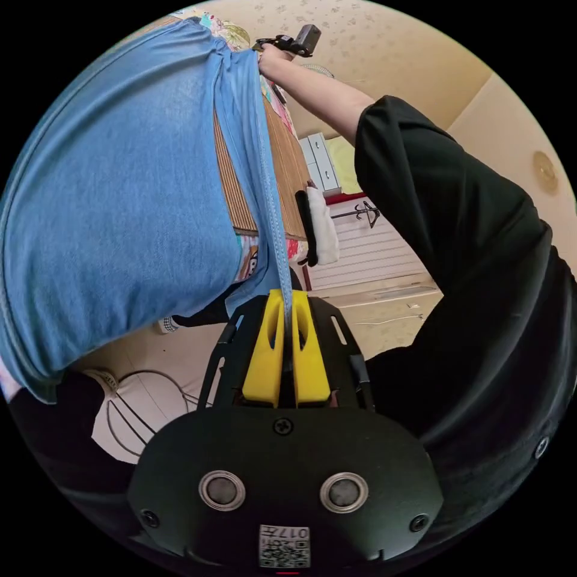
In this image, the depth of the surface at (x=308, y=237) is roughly 0.88m.
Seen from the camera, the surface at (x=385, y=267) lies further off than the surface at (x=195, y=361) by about 1.93m.
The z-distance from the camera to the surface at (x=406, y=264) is 2.60m.
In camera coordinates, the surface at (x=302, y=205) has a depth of 0.82m.
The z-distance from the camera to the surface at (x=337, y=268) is 3.02m.
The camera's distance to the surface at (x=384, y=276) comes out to 2.79m.
